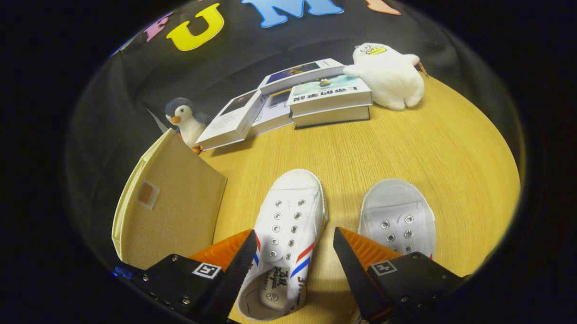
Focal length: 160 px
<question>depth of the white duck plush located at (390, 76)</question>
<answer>8.4 inches.</answer>
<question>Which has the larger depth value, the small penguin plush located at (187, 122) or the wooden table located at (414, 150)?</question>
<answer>The small penguin plush.</answer>
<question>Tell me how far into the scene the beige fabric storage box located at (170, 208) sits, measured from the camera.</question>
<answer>7.1 inches.</answer>
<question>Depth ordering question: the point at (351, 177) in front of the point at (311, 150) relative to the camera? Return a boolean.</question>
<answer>True</answer>
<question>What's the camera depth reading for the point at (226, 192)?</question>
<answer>12.0 inches.</answer>
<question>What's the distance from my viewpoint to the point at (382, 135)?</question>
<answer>9.5 inches.</answer>
